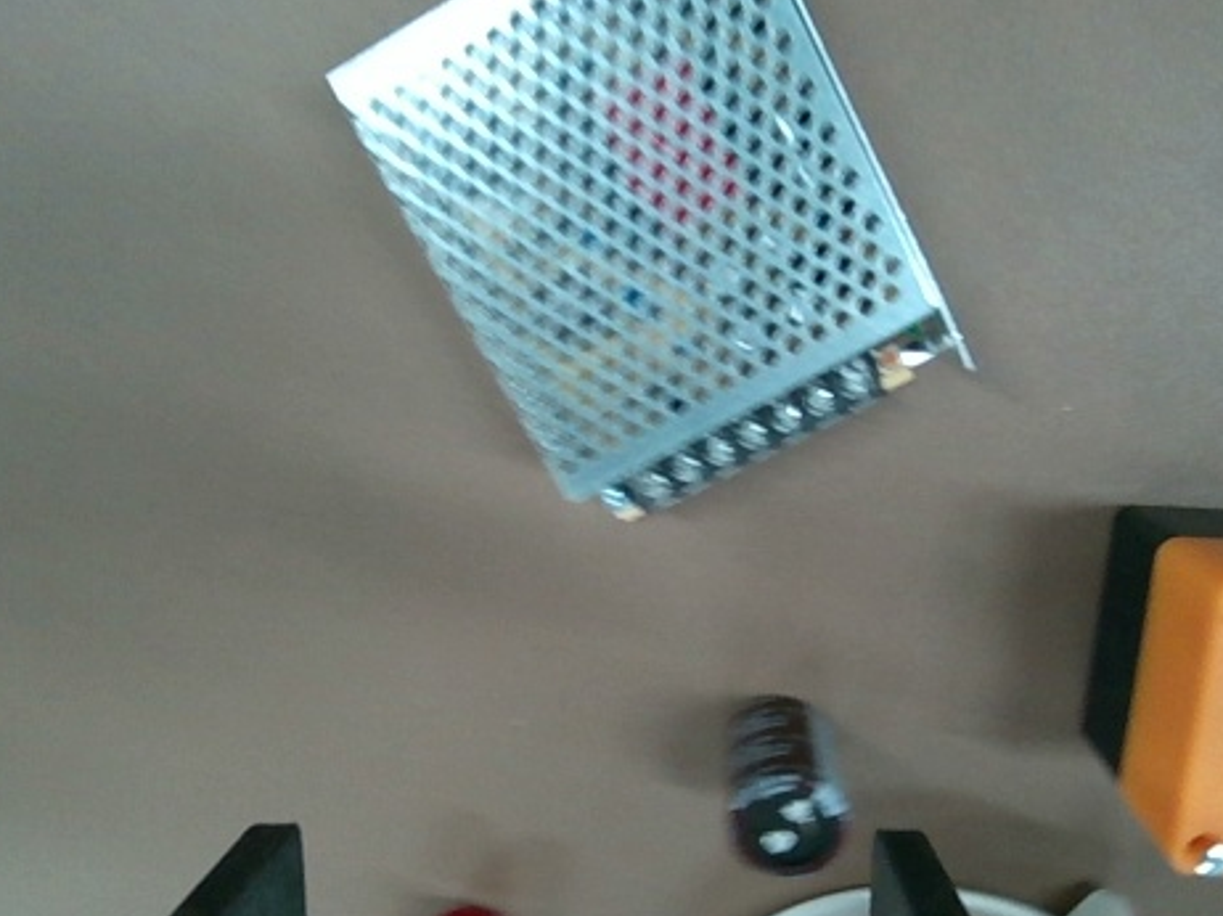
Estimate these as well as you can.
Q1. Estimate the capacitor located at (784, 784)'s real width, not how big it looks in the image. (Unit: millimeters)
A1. about 28 mm

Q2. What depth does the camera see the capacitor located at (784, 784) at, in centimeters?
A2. about 25.3 cm

